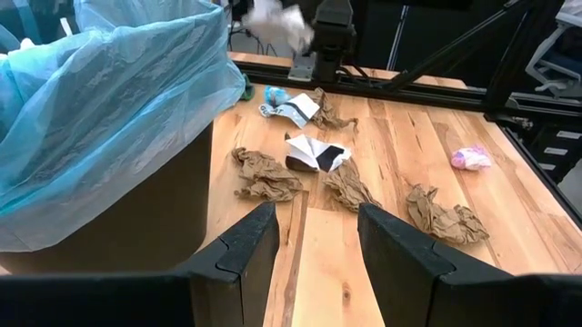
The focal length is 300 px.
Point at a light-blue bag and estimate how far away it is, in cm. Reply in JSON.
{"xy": [114, 94], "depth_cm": 14.3}
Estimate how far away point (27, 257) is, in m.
0.157
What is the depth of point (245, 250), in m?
0.069
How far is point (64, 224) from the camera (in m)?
0.140
